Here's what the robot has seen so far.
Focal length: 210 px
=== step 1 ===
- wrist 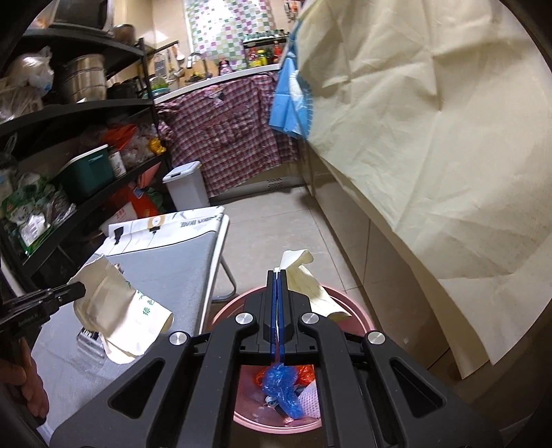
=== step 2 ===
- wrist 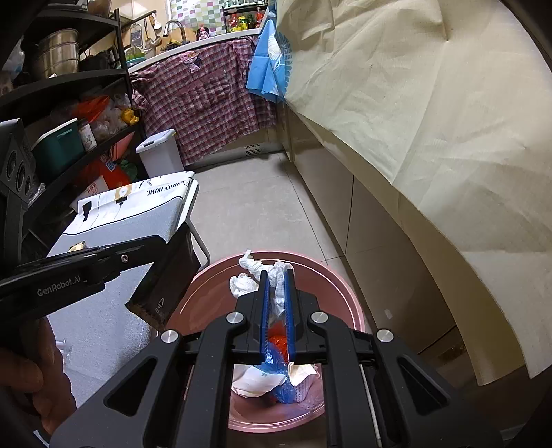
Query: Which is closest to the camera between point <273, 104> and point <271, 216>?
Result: Point <271, 216> sits closer.
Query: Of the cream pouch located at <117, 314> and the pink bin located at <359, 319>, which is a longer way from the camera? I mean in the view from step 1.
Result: The pink bin is the more distant one.
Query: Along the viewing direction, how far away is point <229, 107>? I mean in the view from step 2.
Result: About 1.067 metres from the camera.
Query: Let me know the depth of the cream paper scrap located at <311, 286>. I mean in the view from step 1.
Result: I'd estimate 0.139 metres.
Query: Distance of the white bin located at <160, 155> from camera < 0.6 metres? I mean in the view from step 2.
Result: no
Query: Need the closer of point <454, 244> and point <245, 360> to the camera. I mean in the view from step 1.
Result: It looks like point <245, 360> is nearer.
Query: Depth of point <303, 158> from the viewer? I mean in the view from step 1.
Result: 1.087 metres or so.
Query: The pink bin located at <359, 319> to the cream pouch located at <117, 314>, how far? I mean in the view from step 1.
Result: I'd say 0.334 metres.
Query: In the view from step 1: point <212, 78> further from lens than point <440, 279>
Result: yes
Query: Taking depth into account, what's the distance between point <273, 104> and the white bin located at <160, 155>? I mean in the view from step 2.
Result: Best guess: 0.678 metres.
